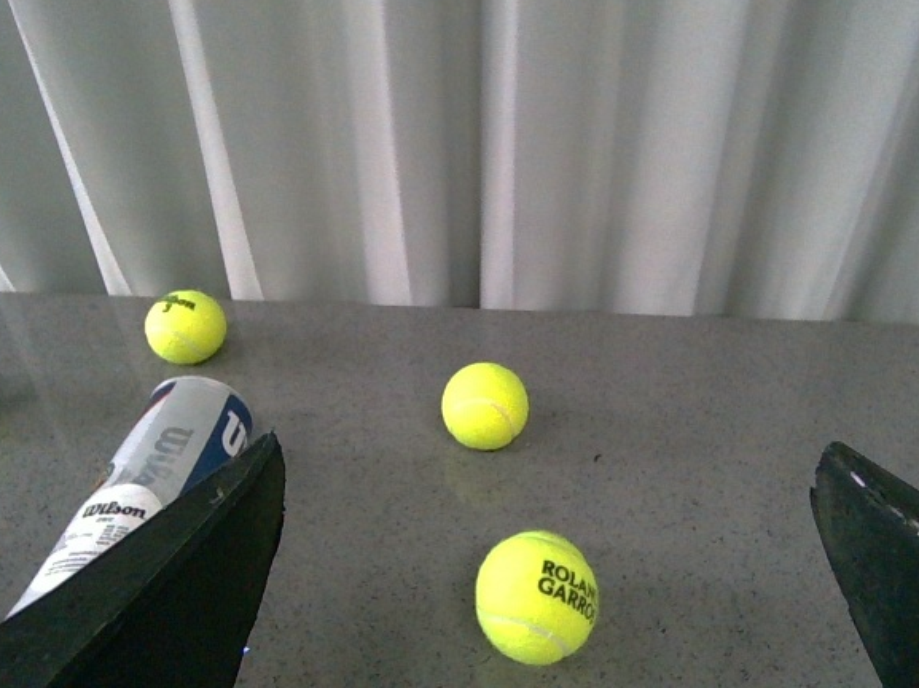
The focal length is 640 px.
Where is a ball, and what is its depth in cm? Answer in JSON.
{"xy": [537, 593], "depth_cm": 33.3}
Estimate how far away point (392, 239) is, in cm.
67.3
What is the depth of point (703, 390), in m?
0.580
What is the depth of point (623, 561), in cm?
41.6
